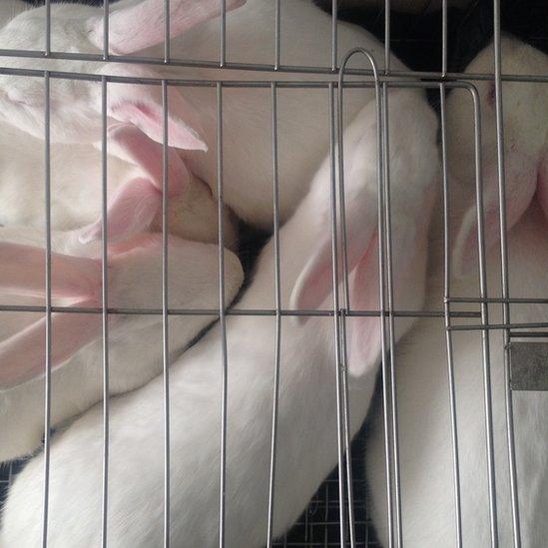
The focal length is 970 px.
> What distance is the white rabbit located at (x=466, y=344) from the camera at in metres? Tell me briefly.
About 0.753 meters.
